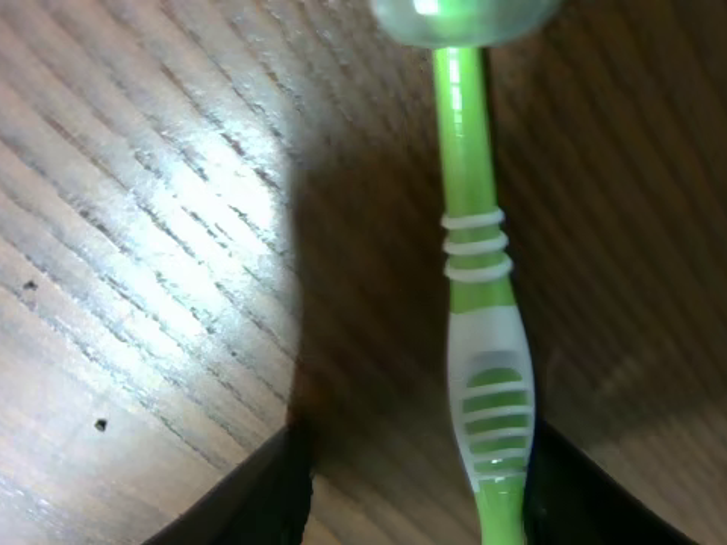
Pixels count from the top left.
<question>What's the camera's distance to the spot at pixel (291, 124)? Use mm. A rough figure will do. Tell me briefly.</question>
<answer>The camera is separated from the spot at pixel (291, 124) by 69 mm.</answer>
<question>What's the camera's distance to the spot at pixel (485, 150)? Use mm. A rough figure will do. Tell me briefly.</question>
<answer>The camera is separated from the spot at pixel (485, 150) by 67 mm.</answer>
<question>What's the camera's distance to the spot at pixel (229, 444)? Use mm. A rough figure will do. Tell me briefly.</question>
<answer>The camera is separated from the spot at pixel (229, 444) by 98 mm.</answer>
